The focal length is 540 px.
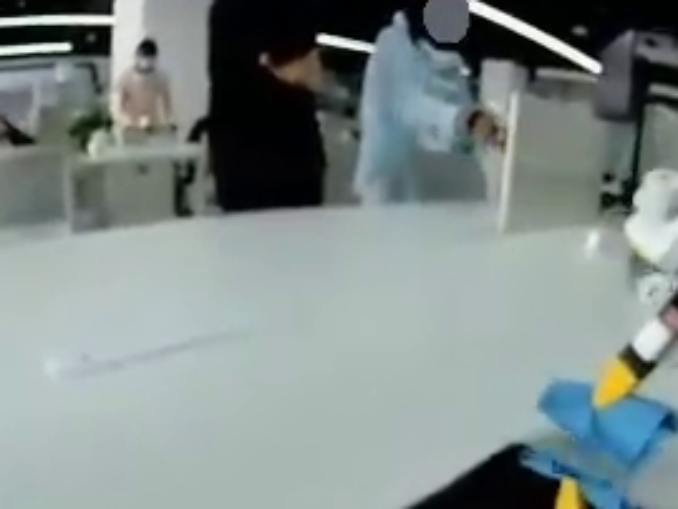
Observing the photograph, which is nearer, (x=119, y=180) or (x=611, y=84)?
(x=611, y=84)

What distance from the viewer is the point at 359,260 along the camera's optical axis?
3.204 feet

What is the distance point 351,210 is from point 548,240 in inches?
21.12

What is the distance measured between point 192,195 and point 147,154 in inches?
14.63

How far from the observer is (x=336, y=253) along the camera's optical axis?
101.1 centimetres

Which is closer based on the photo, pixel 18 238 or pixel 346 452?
pixel 346 452

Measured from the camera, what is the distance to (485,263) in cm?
104.2

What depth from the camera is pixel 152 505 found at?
32.4cm

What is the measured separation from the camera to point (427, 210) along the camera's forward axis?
157.0 centimetres

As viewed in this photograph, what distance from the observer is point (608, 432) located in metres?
0.398

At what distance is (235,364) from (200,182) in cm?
274.6

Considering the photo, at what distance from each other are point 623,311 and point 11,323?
969mm

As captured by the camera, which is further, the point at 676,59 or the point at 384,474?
the point at 676,59

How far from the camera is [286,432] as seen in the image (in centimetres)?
43.3

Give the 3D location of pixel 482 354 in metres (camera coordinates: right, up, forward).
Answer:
(0.175, -0.115, 0.624)

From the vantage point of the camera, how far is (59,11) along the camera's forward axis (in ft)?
16.680

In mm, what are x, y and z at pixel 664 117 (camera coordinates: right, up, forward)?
(3738, 1709, 5195)

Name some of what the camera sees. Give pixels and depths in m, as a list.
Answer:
- white table (200,459): 0.383 m
- blue cleaning cloth (603,429): 0.402 m
